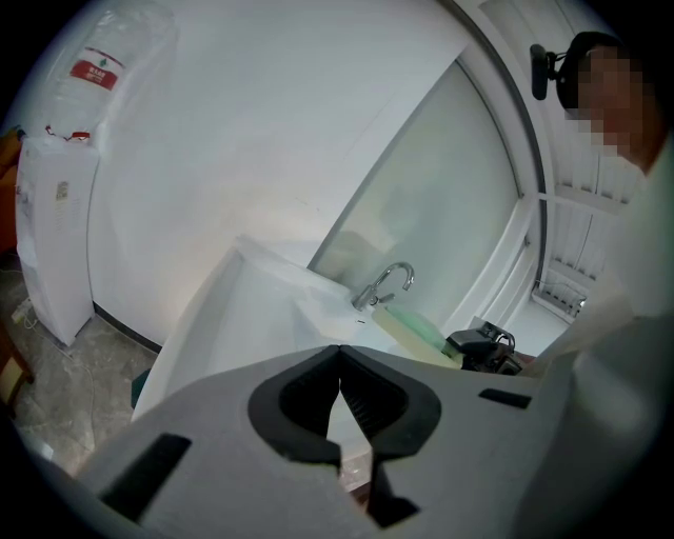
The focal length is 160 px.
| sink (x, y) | column 237, row 300 |
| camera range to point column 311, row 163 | 42.6 cm |
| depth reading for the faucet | 61.4 cm |
